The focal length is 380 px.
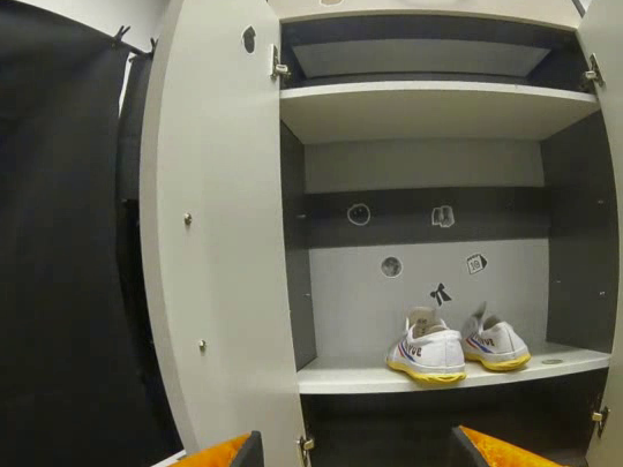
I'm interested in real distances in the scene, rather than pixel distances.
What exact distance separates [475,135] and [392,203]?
237 millimetres

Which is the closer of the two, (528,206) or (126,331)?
(528,206)

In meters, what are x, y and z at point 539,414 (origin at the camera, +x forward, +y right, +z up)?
(0.520, 0.426, -0.383)

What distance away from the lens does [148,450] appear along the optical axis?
0.853 meters

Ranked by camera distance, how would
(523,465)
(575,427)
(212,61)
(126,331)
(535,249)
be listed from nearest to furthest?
(523,465)
(212,61)
(575,427)
(535,249)
(126,331)

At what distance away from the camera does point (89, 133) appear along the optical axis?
0.892 meters

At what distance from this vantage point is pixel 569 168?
0.551 meters

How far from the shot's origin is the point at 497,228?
68.1 centimetres

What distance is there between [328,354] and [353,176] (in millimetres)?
418

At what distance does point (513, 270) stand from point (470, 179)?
233 mm

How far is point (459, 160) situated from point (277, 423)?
0.632 metres

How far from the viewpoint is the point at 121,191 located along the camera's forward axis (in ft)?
3.242

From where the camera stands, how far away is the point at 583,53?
1.412 ft

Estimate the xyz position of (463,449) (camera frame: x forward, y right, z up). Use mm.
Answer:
(111, 57, -94)

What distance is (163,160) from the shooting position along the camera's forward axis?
0.239 meters

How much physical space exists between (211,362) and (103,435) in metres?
0.865

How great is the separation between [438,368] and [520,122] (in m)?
0.512

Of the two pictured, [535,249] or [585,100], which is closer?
[585,100]

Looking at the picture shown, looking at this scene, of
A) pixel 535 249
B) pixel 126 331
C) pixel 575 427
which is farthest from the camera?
pixel 126 331

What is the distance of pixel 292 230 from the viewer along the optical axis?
0.607 meters

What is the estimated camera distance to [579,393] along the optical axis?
0.434 metres

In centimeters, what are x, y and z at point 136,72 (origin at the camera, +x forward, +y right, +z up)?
(104.6, -60.7, 63.4)

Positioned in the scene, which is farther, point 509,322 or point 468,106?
point 509,322
